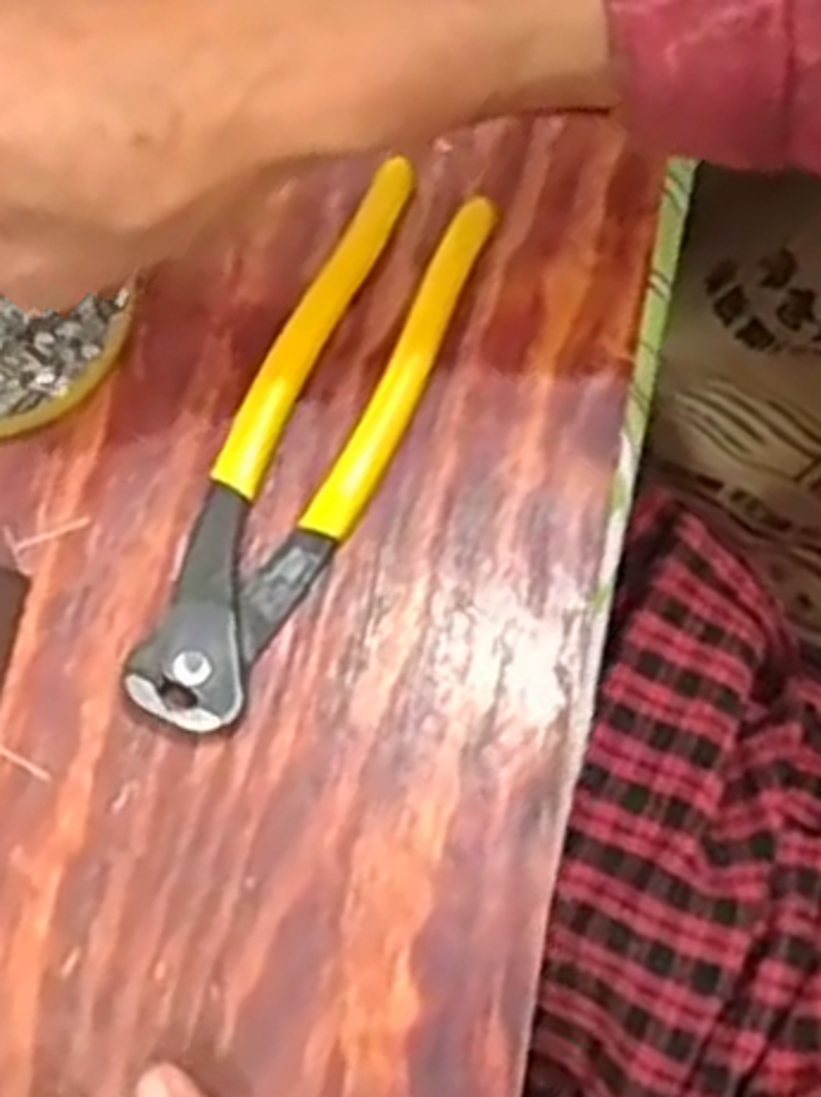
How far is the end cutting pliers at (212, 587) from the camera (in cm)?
42.7
